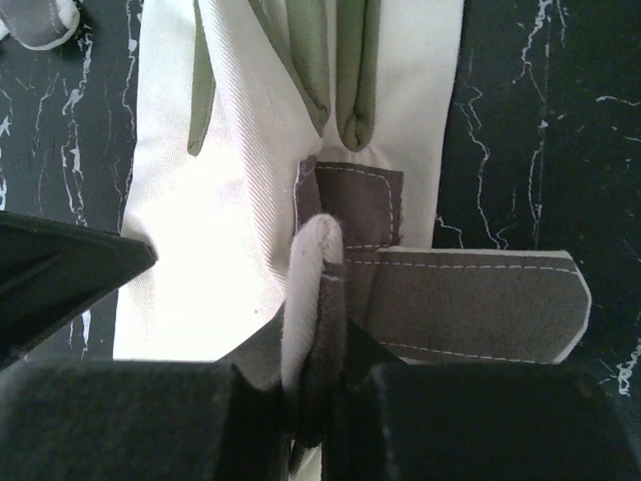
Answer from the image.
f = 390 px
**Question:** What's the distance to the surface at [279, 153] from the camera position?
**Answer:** about 14.0 cm

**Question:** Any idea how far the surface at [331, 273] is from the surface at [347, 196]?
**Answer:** about 8.6 cm

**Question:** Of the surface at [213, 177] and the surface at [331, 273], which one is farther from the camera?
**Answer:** the surface at [213, 177]

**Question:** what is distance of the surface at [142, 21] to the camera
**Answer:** about 19.3 cm

